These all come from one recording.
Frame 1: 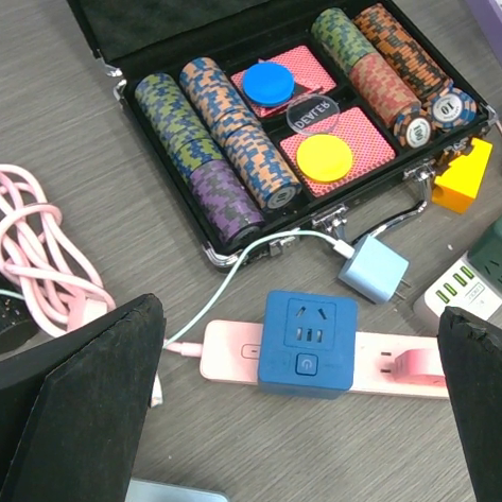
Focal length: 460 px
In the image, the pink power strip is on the right.
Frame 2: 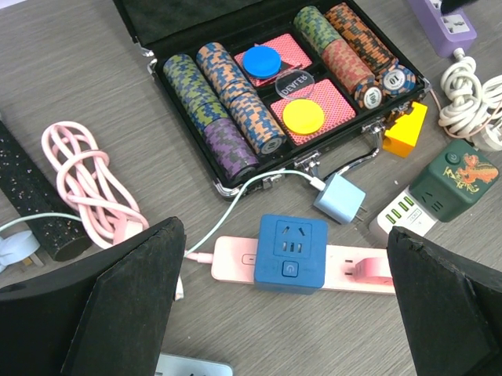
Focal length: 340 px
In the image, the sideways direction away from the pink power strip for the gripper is left.
